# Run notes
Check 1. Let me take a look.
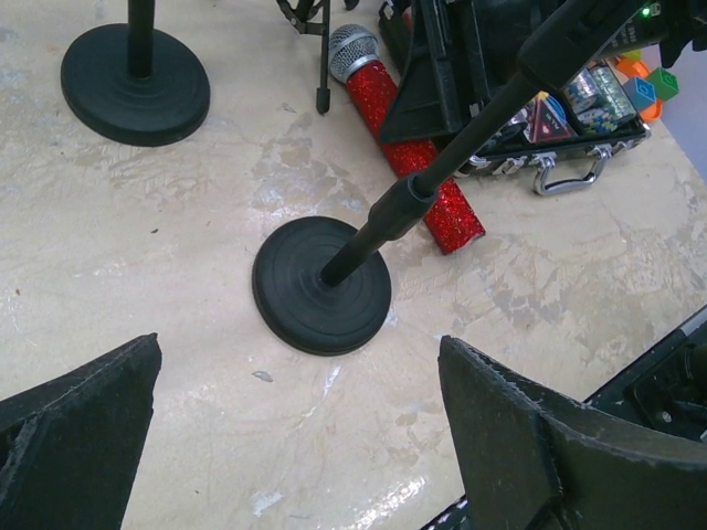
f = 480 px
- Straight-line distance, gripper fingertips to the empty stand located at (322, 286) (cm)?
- Approx. 20.3 cm.
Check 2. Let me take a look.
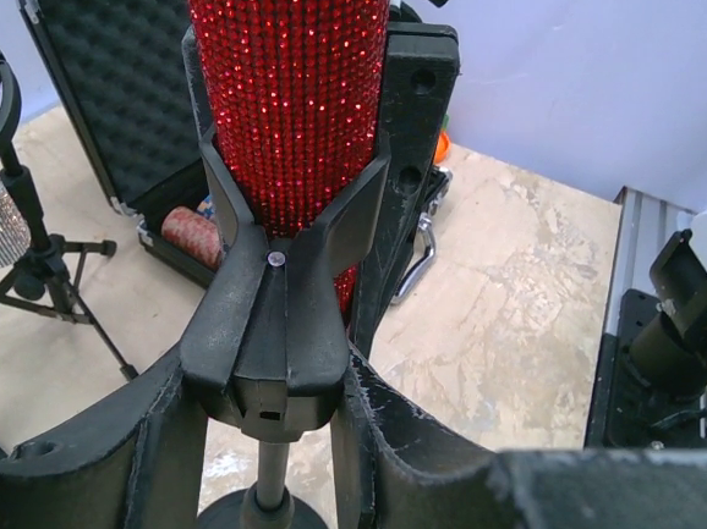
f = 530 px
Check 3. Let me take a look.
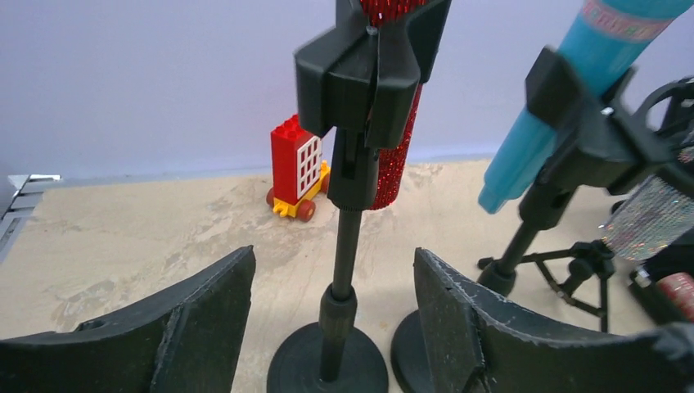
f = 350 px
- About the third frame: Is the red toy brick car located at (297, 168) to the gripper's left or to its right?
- Left.
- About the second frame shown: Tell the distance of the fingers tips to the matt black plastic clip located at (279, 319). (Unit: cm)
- Approx. 3.6 cm.
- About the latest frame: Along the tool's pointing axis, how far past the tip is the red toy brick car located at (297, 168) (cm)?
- Approx. 21.9 cm.
